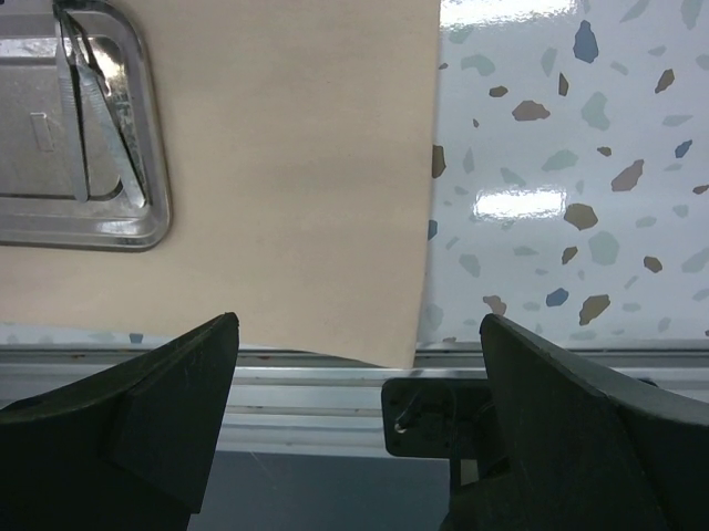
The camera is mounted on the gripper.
Is the spot at pixel 324,430 nearer than 0.66 meters to the camera or not? yes
Determine the distance from the spot at pixel 465,306 to the spot at pixel 468,227. Use metres. Roughly is fine. Number only. 0.06
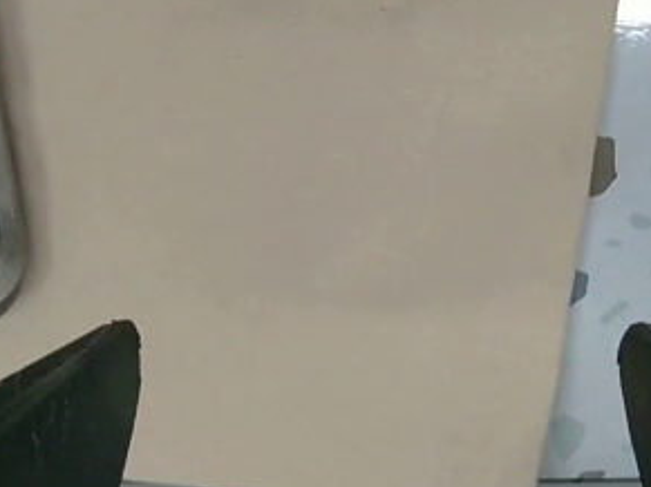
Is the spot at pixel 334,94 nearer than 0.1 meters to the camera or not? no
Determine the distance from the spot at pixel 79,161 to the spot at pixel 135,202. Use metres. Roughly is fine. Number only. 0.02
